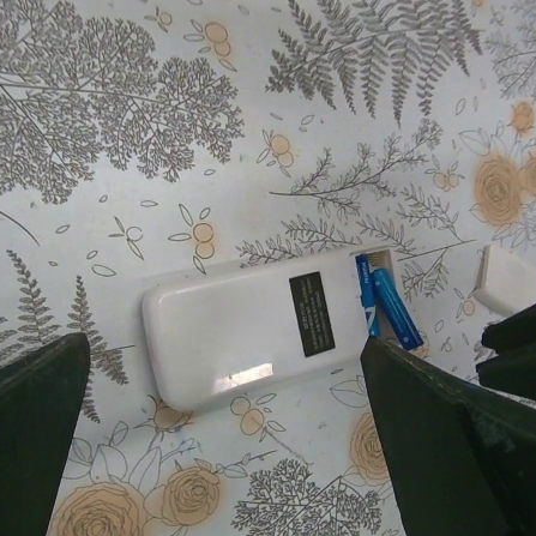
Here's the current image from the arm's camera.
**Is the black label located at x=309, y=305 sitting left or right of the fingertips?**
right

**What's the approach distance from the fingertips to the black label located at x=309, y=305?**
5.1 cm

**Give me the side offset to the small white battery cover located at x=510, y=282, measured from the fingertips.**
right: 17.1 cm

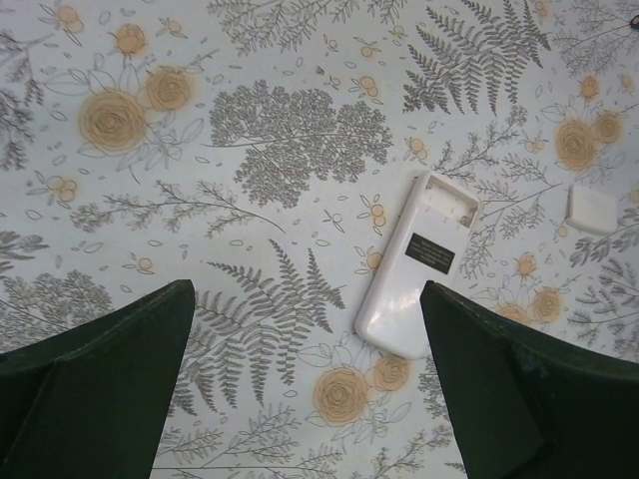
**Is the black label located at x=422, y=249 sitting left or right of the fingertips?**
right

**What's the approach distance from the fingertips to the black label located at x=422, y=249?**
9.1 cm

